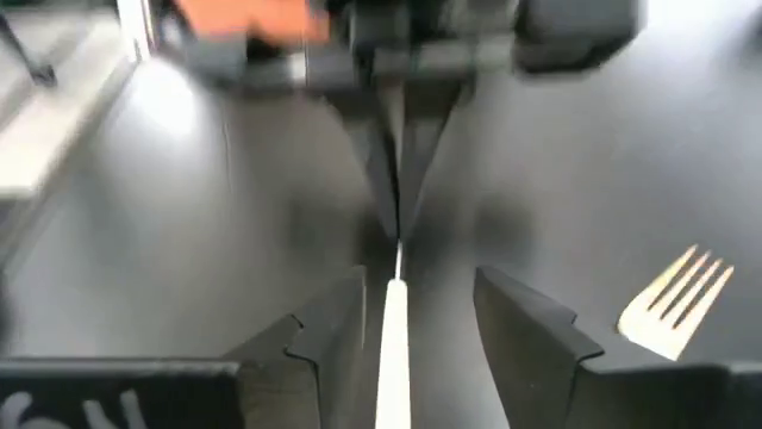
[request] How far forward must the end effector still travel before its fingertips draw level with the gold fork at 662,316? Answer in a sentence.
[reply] For the fingertips to be even with the gold fork at 662,316, the arm must advance 4.9 centimetres.
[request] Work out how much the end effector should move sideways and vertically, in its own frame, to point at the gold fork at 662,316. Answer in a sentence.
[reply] The in-plane displacement from the gripper axis to the gold fork at 662,316 amounts to 11.3 centimetres right and 4.7 centimetres down.
